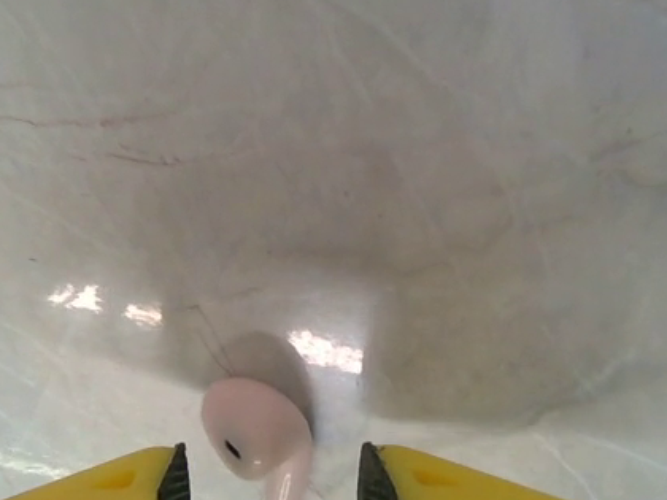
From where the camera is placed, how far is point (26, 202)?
0.09 m

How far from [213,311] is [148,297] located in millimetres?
11

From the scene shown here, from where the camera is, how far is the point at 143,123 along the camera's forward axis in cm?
8.5

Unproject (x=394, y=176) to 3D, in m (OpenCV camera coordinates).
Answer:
(0.008, -0.010, 0.087)

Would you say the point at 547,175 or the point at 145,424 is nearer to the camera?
the point at 547,175

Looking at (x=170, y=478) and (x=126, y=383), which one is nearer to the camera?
(x=170, y=478)

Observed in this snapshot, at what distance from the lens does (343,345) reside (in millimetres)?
98

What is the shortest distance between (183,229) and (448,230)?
38 millimetres

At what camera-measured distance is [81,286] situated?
9.6 cm

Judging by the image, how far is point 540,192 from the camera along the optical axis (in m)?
0.09

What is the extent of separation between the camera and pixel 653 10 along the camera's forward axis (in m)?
0.08

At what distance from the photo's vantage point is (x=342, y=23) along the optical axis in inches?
3.10

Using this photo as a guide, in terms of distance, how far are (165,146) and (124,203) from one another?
1.1 centimetres

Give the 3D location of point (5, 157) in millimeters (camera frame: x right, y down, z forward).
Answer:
(-49, -14, 88)

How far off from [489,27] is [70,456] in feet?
0.33

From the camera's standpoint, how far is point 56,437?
0.360 ft

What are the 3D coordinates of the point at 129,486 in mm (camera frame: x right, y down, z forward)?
(-25, 29, 74)

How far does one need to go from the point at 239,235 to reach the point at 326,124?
2.1 centimetres

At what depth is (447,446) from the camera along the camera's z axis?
0.345 ft

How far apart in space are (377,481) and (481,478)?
0.042 ft

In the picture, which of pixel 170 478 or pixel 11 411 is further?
pixel 11 411
